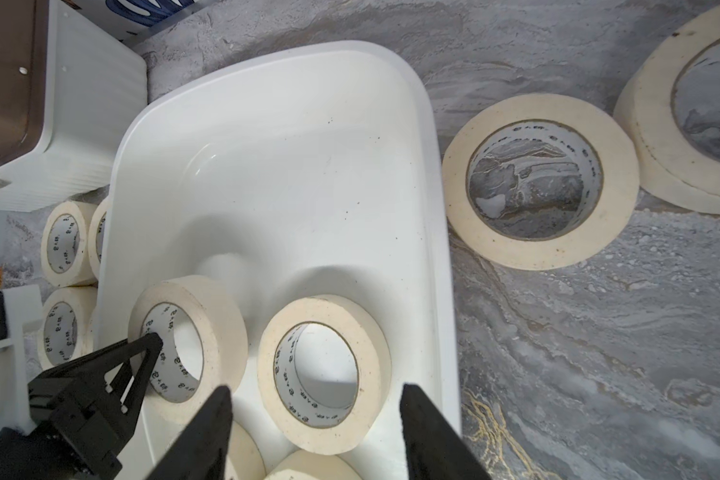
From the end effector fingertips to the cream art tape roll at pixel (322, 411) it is 229 mm.
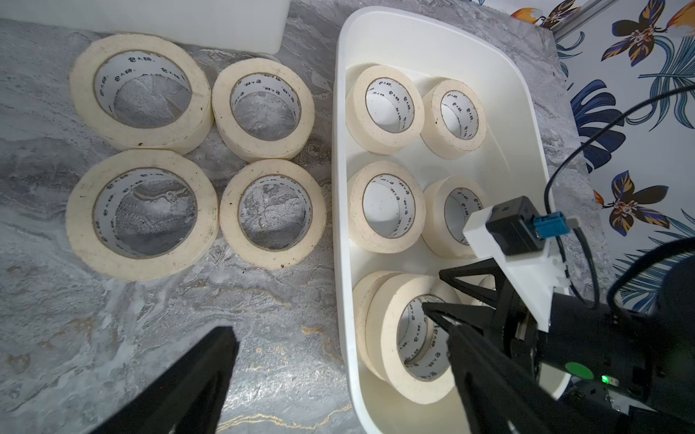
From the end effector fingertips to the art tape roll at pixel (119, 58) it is 325 mm.
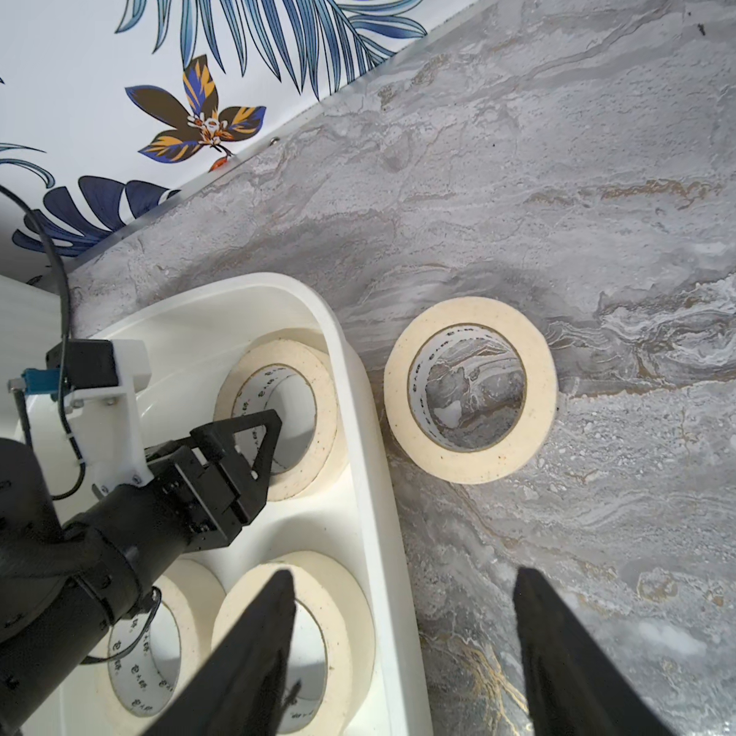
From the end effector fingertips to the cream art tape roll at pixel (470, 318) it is 204 mm.
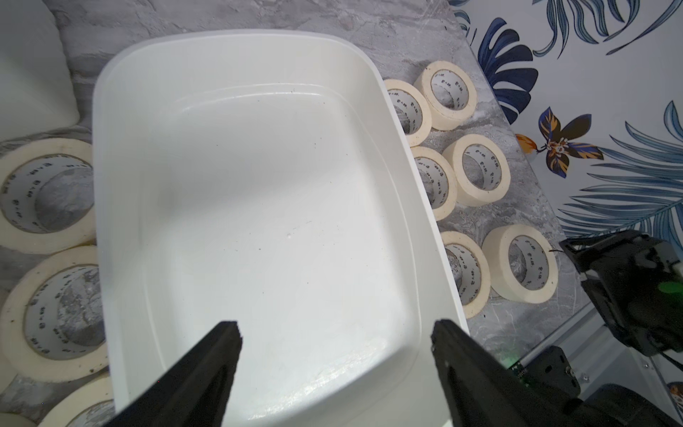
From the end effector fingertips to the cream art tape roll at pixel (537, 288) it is 442 mm.
